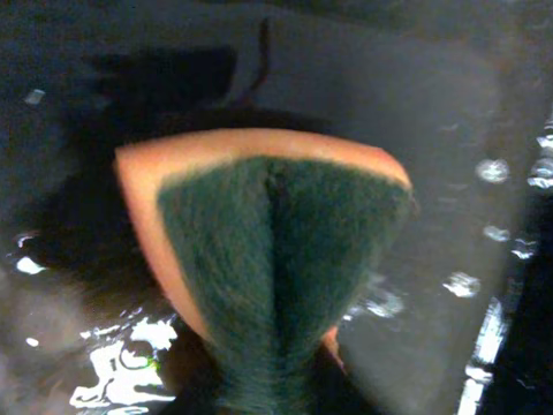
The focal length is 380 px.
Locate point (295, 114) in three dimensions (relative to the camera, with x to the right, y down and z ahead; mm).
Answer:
(5, -26, 103)

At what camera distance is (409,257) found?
12.2 centimetres

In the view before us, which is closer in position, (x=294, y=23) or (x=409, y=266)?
(x=294, y=23)

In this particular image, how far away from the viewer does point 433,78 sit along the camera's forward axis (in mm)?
111

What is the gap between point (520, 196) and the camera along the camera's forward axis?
0.124 m

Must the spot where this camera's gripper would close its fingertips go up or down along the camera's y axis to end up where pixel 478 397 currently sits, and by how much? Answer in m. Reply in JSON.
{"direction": "down", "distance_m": 0.036}

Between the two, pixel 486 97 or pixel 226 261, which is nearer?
pixel 226 261

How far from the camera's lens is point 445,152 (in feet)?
0.384

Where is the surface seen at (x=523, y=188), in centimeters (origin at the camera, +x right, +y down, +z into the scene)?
(8.1, -0.6, 12.3)

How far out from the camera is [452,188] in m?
0.120

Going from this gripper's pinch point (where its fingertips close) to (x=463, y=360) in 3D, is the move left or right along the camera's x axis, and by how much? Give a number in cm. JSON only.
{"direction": "right", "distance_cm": 7.0}

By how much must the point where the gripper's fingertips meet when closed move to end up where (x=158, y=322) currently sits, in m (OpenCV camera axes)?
(-0.032, -0.001, 0.013)

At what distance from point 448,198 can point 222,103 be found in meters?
0.077

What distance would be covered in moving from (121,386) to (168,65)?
0.304 feet

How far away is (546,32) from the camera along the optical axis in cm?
11.0

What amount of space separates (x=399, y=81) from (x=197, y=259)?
76 millimetres

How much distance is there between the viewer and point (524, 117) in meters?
0.117

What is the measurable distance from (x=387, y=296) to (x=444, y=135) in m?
0.054

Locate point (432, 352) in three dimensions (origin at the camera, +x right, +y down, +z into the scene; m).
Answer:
(0.055, 0.051, 0.133)

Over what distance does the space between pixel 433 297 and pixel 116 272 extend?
0.335 feet

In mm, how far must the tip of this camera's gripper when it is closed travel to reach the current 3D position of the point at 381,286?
46

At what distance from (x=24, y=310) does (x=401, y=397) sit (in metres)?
0.124

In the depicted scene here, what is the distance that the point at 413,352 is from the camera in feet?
0.429

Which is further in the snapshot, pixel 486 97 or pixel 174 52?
pixel 486 97

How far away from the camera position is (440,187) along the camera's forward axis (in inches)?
4.69
